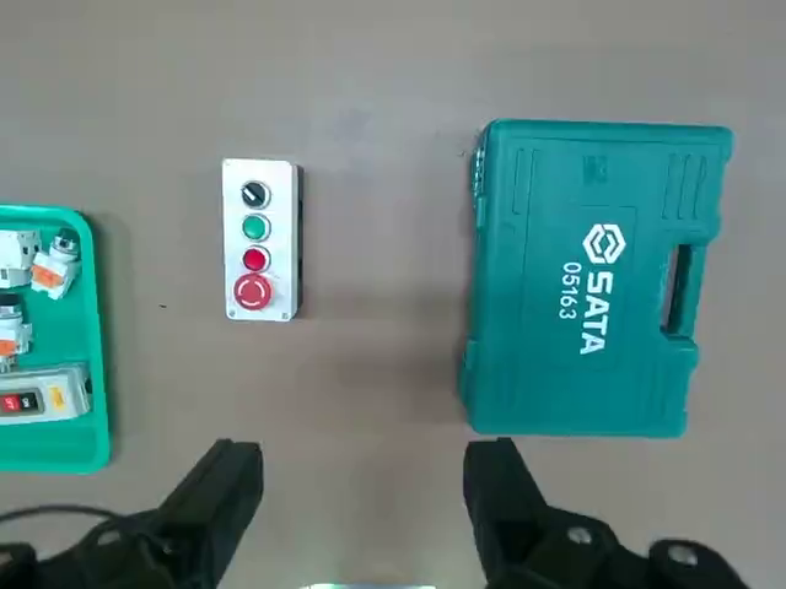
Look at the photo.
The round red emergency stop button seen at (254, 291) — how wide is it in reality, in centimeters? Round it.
4 centimeters
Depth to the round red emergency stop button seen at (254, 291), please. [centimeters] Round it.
49 centimeters
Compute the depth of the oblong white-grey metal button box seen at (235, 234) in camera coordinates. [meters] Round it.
0.50 meters
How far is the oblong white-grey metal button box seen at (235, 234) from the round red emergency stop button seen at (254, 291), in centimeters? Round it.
6 centimeters
